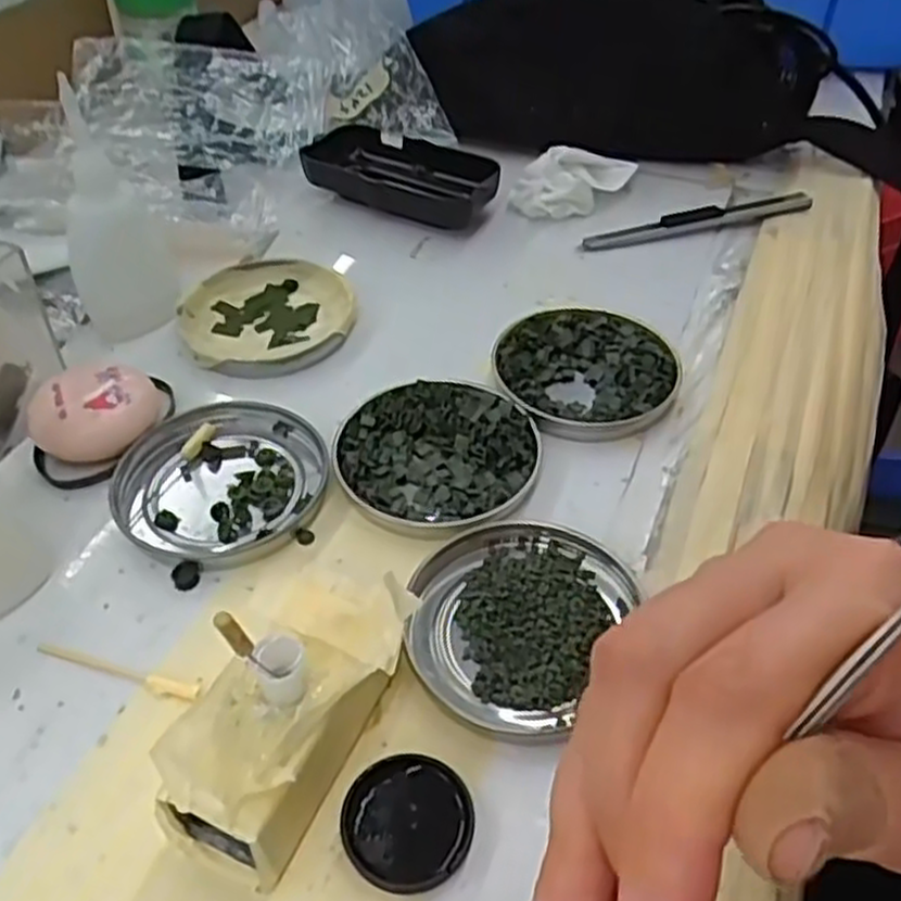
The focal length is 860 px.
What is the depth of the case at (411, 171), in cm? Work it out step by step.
Edges: (300, 149), (491, 200)
Actual span ≈ 11.1 cm
Apparent span = √((491 - 300)² + (200 - 149)²) = 198 px
Depth = focal length × actual span / apparent span = 860 × 11.1 / 198 = 48.2 cm
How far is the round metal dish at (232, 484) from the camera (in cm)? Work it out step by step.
Edges: (110, 484), (328, 484)
Actual span ≈ 8.4 cm
Apparent span = 328 - 110 = 218 px
Depth = focal length × actual span / apparent span = 860 × 8.4 / 218 = 33.1 cm
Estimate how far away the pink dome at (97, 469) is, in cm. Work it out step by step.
Edges: (42, 477), (175, 398)
Actual span ≈ 6.2 cm
Apparent span = √((175 - 42)² + (477 - 398)²) = 155 px
Depth = focal length × actual span / apparent span = 860 × 6.2 / 155 = 34.4 cm
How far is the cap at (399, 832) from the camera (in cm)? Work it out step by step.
Edges: (407, 753), (407, 894)
Actual span ≈ 3.9 cm
Apparent span = 894 - 753 = 141 px
Depth = focal length × actual span / apparent span = 860 × 3.9 / 141 = 23.8 cm
